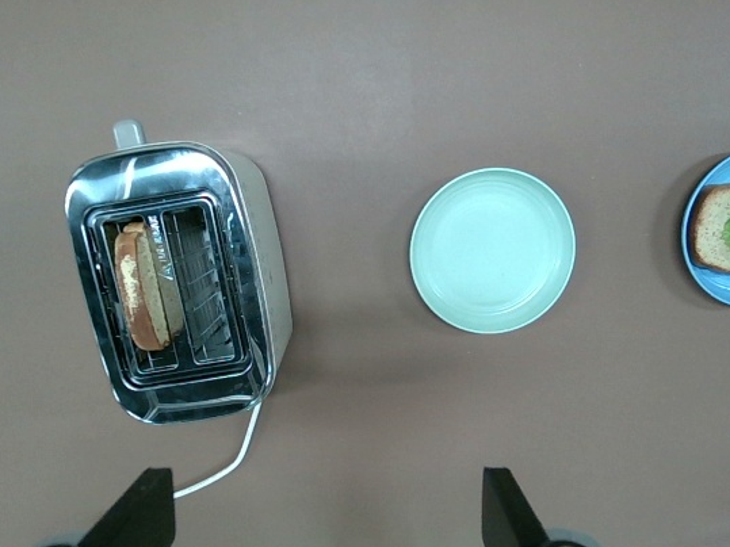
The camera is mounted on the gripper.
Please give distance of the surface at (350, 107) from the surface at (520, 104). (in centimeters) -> The real-world distance between the surface at (350, 107) and the surface at (520, 104) is approximately 19.9 centimeters.
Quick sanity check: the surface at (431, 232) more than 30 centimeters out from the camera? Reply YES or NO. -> YES
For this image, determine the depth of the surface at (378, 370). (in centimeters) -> The distance between the lens and the surface at (378, 370) is 66.6 centimeters.
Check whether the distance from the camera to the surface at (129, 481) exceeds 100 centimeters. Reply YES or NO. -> NO
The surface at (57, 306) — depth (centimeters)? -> Relative to the camera, the surface at (57, 306) sits at a depth of 63.8 centimeters.
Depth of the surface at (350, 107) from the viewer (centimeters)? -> From the look of it, the surface at (350, 107) is 60.9 centimeters from the camera.
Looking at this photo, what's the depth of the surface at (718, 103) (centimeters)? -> The surface at (718, 103) appears at a camera distance of 62.1 centimeters.
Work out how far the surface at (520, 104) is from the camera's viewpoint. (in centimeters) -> The surface at (520, 104) has a depth from the camera of 61.4 centimeters.
